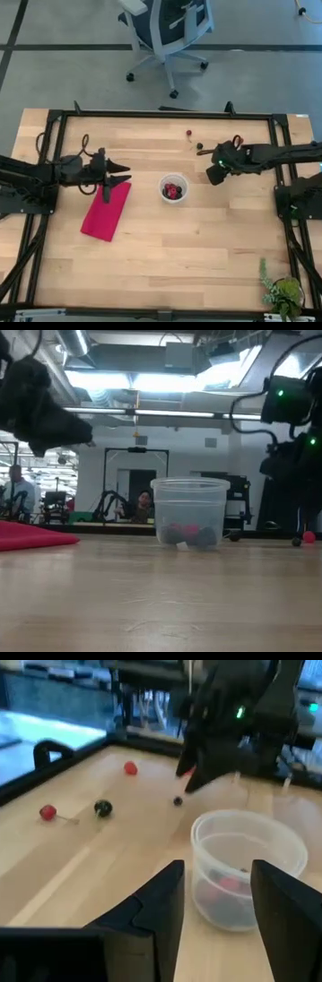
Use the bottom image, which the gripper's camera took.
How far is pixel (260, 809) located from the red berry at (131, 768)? 25.2 centimeters
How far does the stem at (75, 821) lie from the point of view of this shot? 41.1 centimeters
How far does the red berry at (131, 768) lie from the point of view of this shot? 56.2 centimeters
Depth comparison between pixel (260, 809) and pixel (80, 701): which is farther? Pixel (80, 701)
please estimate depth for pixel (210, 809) 47.7 centimeters
